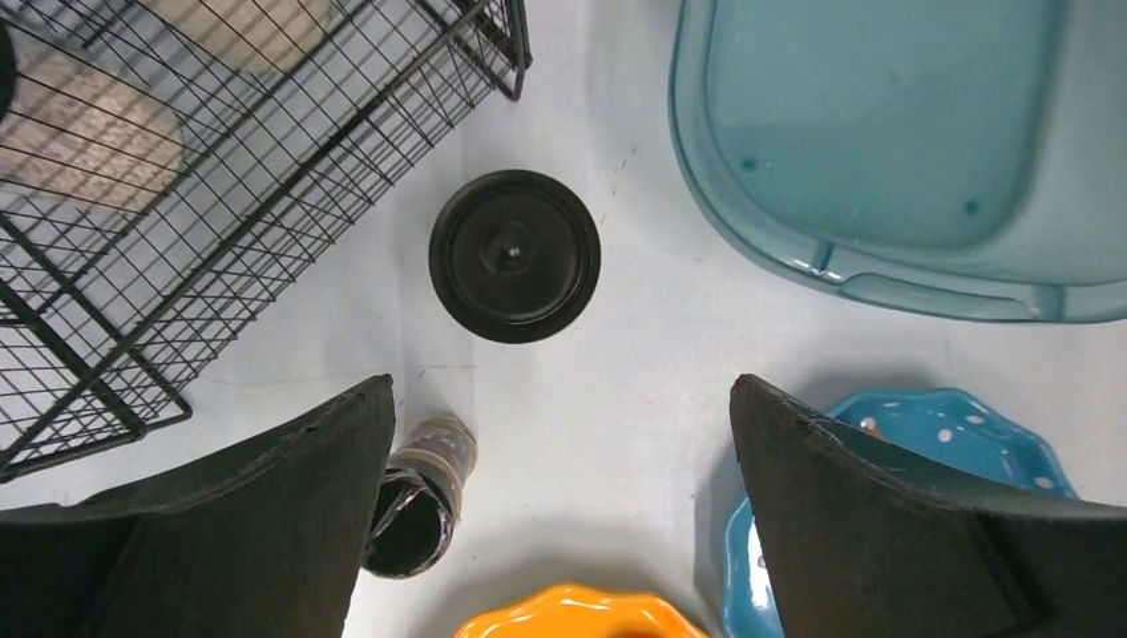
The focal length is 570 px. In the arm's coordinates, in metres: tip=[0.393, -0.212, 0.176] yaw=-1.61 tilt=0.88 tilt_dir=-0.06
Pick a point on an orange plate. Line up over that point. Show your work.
Orange plate: pixel (569, 612)
Going straight down, the gripper lands at: (556, 359)
Error right in the image ≈ 0.006 m
Error up in the image ≈ -0.136 m
Image right, in the arm's axes = (cos(yaw), sin(yaw)) = (cos(-1.61), sin(-1.61)) = (-0.039, -0.999)
Image up, in the arm's axes = (-sin(yaw), cos(yaw)) = (0.999, -0.039)
Move = error right × image right + error up × image up = 0.006 × (-0.039, -0.999) + (-0.136) × (0.999, -0.039) = (-0.136, -0.001) m
New position = tip + move = (0.393, -0.212) + (-0.136, -0.001) = (0.257, -0.213) m
Length of the move = √((-0.136)² + (-0.001)²) = 0.136 m
Lined up before the move (within 0.02 m)? 0.136 ≥ 0.02, so no
